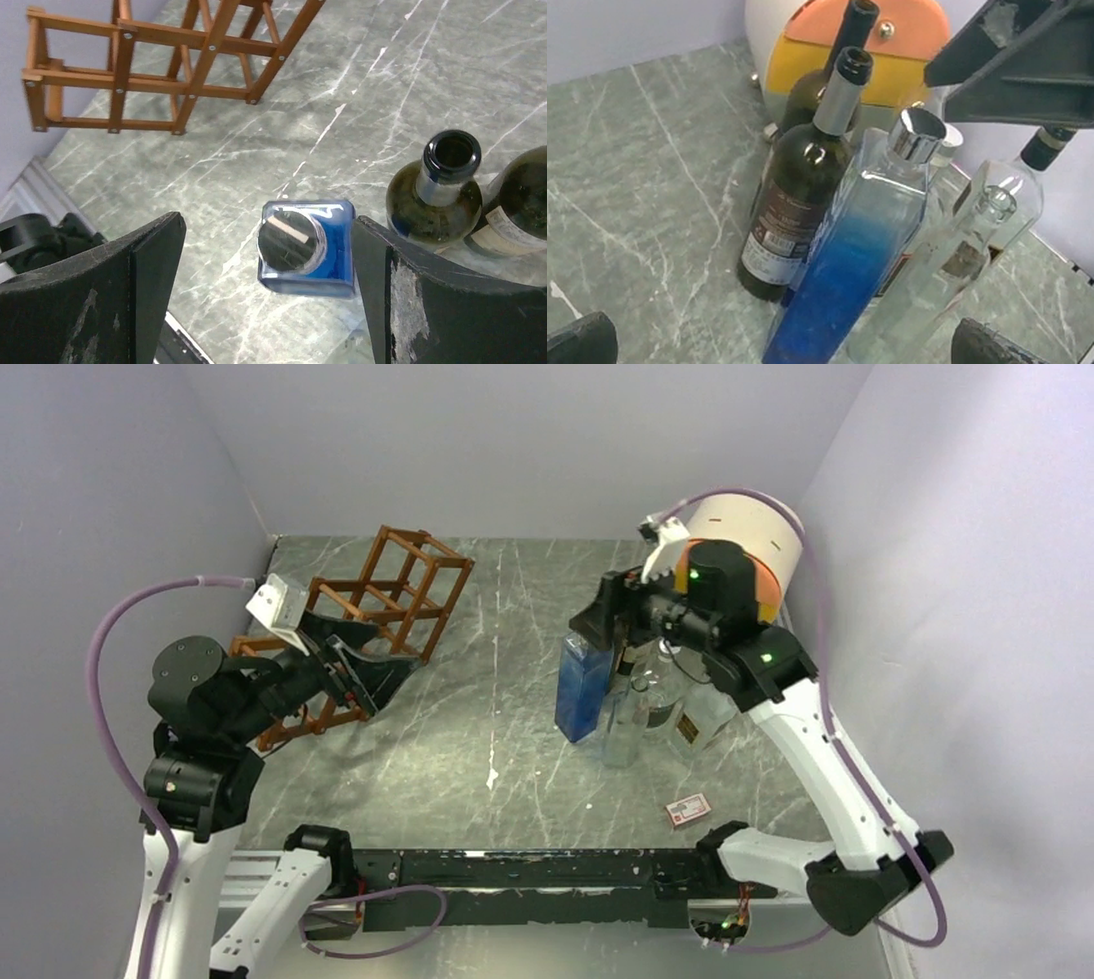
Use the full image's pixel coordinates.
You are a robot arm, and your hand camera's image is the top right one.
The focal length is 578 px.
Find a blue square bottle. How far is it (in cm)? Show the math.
Position in the image: (835, 285)
Edges: (823, 228), (895, 261)
Apparent size = √((895 − 823)² + (261 − 228)²) = 79 px
Actual size ≈ 5.9 cm
Distance = focal length × actual size ÷ apparent size = 578 × 5.9 ÷ 79 = 43.2 cm
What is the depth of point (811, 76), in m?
0.562
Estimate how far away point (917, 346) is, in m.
0.571
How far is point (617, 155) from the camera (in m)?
0.706
